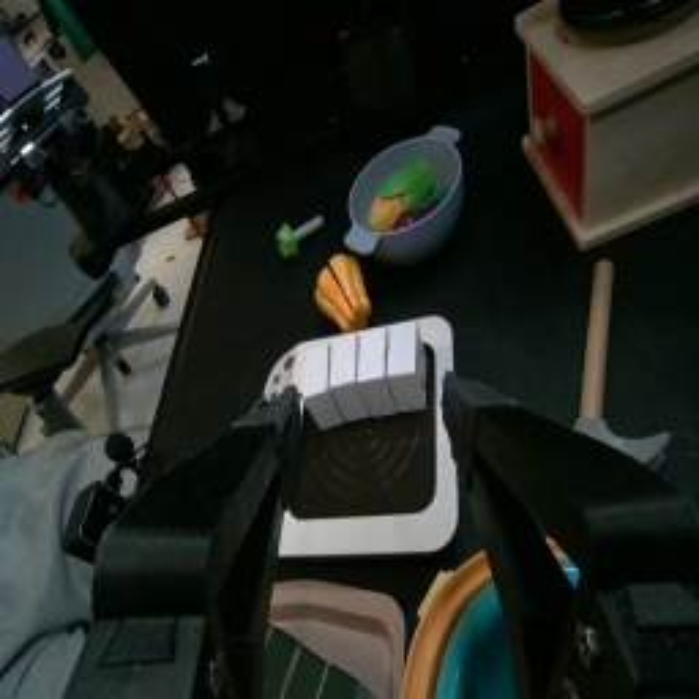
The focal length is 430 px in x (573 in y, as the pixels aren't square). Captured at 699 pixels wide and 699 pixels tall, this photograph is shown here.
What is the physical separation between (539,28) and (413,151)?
0.160m

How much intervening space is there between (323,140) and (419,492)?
1.596ft

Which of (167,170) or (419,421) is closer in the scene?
(419,421)

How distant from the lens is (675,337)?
1.059 ft

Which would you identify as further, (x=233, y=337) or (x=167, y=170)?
(x=167, y=170)

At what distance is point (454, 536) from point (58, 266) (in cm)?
140.6

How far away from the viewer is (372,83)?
0.586 meters

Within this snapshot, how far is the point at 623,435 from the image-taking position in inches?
11.76

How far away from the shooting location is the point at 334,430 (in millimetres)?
404

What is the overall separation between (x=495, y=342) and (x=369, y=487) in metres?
0.148

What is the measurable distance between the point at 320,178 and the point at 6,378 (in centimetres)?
85.0

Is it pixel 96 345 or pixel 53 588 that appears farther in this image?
pixel 96 345

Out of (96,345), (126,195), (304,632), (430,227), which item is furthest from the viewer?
(96,345)

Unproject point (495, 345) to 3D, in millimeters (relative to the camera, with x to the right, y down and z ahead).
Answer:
(129, -1, 384)

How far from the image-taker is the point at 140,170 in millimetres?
776

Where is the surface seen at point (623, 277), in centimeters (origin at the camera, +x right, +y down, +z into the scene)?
(23.4, -4.5, 36.6)

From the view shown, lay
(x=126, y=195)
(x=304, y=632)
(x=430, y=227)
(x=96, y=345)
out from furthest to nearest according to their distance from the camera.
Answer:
(x=96, y=345) > (x=126, y=195) > (x=430, y=227) > (x=304, y=632)

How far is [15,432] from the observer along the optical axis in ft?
5.887

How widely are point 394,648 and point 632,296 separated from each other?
28.3 cm

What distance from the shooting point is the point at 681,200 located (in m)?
0.371

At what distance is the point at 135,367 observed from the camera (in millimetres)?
1742

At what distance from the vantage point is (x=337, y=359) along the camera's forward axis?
0.386 m

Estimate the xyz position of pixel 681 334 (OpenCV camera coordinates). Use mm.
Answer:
(250, -7, 322)
